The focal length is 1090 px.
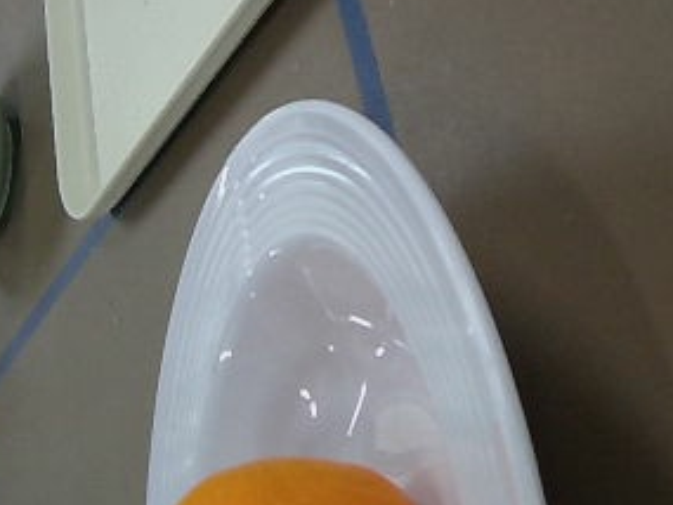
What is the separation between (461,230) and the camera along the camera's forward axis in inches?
10.07

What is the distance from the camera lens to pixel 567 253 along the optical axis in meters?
0.225

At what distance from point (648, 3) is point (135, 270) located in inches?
10.57

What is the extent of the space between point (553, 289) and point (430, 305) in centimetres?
4.7

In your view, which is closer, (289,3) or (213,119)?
(289,3)

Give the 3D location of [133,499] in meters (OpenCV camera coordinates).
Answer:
(-0.075, 0.090, 0.420)

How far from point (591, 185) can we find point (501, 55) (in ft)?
0.141

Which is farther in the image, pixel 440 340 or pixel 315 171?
pixel 315 171

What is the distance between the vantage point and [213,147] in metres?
0.376

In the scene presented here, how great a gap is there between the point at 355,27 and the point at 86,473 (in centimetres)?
25.0

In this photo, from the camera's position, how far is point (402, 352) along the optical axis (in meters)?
0.244

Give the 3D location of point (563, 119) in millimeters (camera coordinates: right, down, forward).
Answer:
(48, -28, 228)

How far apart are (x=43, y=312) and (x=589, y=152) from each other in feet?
1.188

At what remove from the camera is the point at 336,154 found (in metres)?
0.223

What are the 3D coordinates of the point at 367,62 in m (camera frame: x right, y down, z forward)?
(0.008, -0.052, 0.294)

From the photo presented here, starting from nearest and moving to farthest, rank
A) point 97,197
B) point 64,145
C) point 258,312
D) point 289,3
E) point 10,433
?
point 258,312
point 289,3
point 97,197
point 64,145
point 10,433

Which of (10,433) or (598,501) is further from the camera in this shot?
(10,433)

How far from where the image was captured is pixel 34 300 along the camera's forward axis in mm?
541

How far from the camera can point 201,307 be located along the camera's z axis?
289mm

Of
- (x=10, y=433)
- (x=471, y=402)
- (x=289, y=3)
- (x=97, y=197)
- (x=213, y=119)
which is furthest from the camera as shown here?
(x=10, y=433)

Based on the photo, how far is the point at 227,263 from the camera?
0.275 meters

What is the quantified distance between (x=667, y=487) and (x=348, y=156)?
8.6 centimetres

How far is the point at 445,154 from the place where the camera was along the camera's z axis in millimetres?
262
